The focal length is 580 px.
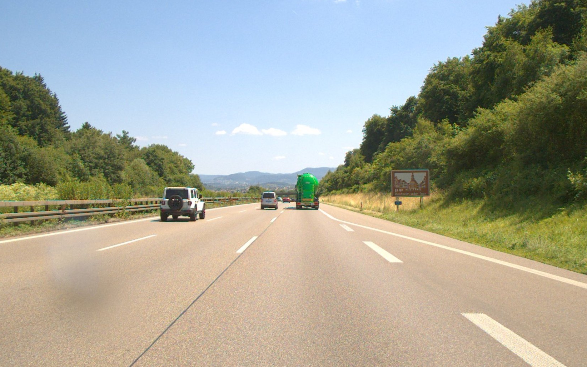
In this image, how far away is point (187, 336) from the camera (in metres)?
6.24

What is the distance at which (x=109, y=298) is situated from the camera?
332 inches

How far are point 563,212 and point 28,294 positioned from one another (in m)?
20.2

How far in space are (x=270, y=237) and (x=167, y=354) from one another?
15309 mm

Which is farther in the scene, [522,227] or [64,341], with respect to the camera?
[522,227]

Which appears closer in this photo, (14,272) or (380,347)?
(380,347)

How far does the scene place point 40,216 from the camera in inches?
902

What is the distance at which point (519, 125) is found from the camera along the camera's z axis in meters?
32.8

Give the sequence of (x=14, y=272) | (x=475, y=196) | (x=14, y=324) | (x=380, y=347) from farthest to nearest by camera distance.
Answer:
(x=475, y=196), (x=14, y=272), (x=14, y=324), (x=380, y=347)

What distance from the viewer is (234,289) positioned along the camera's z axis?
940 centimetres

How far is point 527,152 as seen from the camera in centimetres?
3366

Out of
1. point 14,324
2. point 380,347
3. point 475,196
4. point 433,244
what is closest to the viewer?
point 380,347

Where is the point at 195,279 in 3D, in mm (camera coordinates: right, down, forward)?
(-1776, 1671, 10493)

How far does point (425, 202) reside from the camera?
151 feet

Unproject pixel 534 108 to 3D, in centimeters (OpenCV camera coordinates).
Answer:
(1300, -383, 3111)

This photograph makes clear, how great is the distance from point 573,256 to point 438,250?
12.2 ft

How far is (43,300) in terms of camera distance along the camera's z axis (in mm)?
8361

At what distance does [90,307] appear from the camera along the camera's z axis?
25.5ft

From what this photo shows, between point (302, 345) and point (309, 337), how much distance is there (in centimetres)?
34

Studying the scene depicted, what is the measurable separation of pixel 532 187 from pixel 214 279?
2252 cm

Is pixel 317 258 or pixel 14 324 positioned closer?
pixel 14 324

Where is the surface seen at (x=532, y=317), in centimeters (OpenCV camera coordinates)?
(306, 163, 735)

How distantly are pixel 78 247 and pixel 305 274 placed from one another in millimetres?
8328
